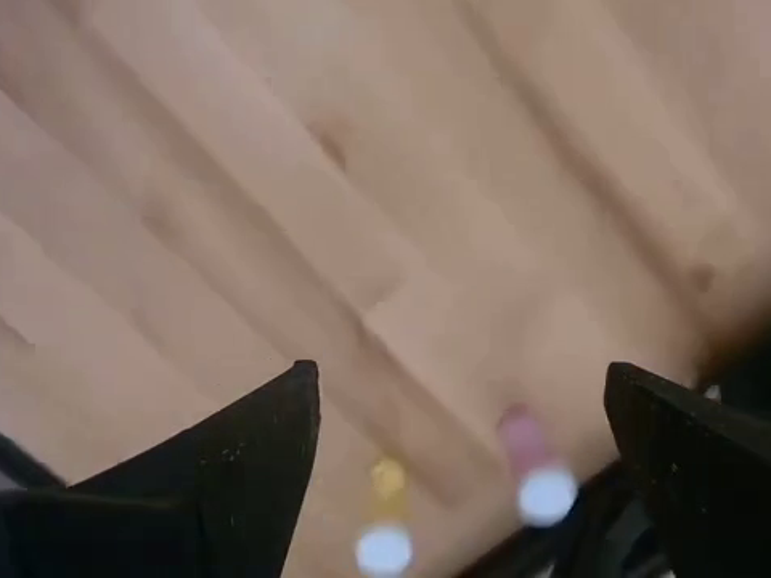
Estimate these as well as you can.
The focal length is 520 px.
<question>Sideways adjustment for the white cap at pixel (548, 488), in centimeters? No need to be exact.</question>
<answer>5 cm to the right, more or less.</answer>
<question>How much farther forward along the approach axis is the white cap at pixel (548, 488) than the fingertips, in centimeters? No need to be exact.</question>
<answer>About 9 cm.</answer>
<question>How far do you have to raise or lower the gripper, in its own frame, to point straight at the white cap at pixel (548, 488), in centimeters? No need to be exact.</question>
<answer>11 cm down.</answer>
